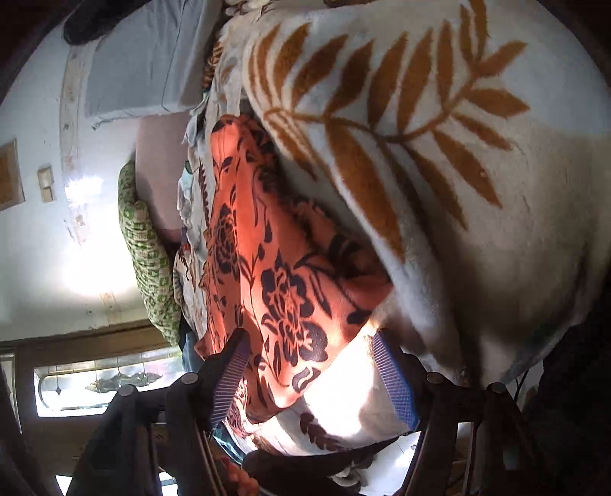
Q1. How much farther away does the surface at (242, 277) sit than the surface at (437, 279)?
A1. roughly 104 mm

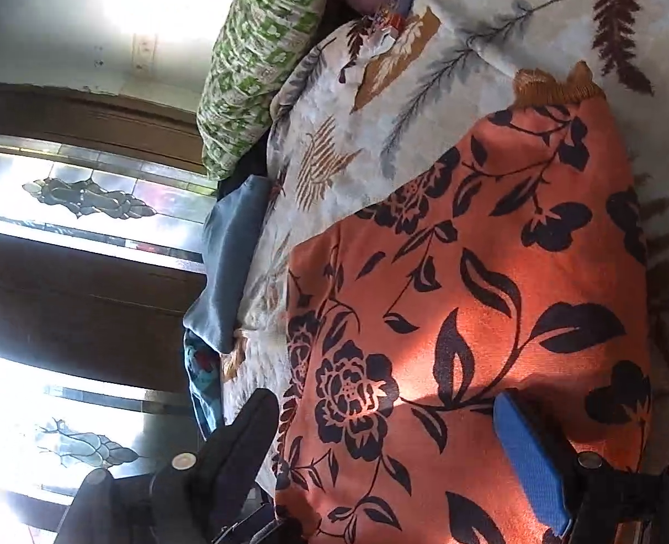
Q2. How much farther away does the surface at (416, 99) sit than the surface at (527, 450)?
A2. roughly 210 mm

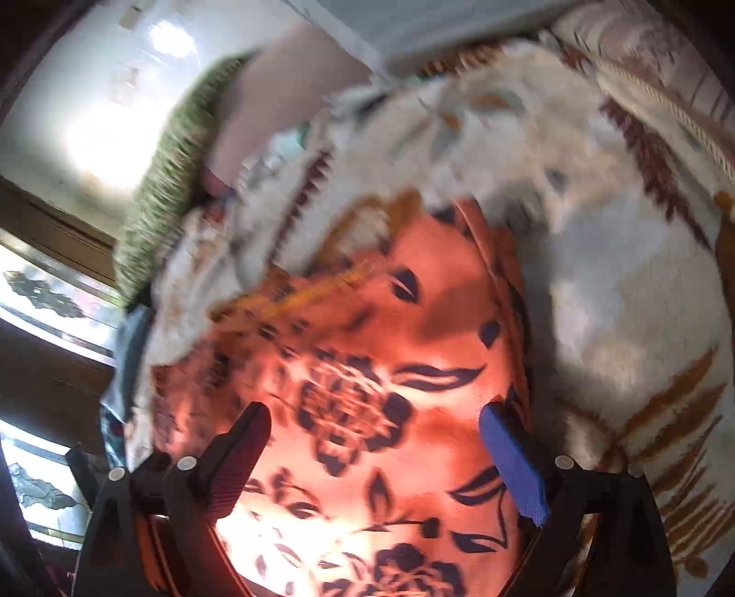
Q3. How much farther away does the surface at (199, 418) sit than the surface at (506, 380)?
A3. roughly 145 mm

